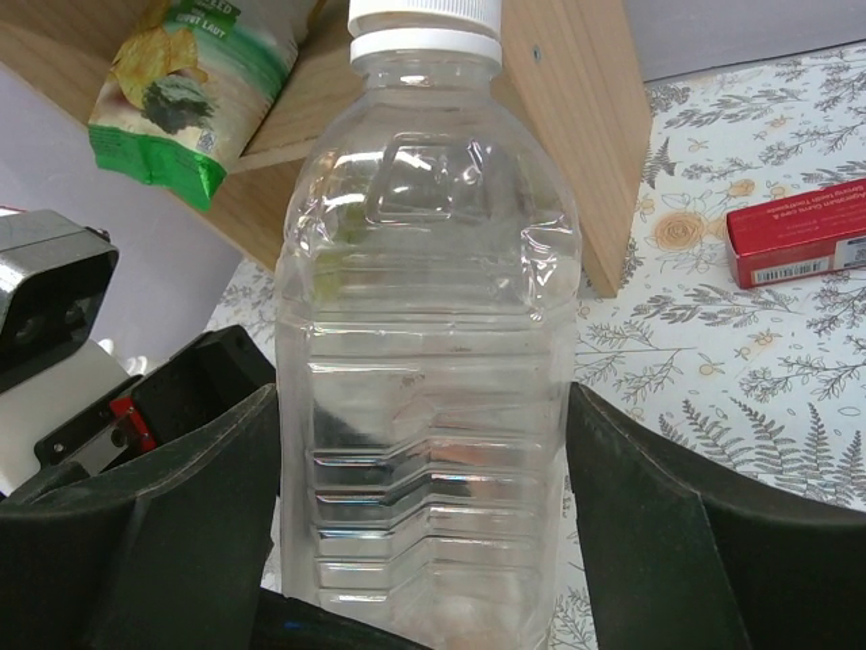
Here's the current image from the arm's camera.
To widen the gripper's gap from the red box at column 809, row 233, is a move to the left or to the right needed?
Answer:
Left
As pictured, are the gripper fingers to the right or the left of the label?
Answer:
Left
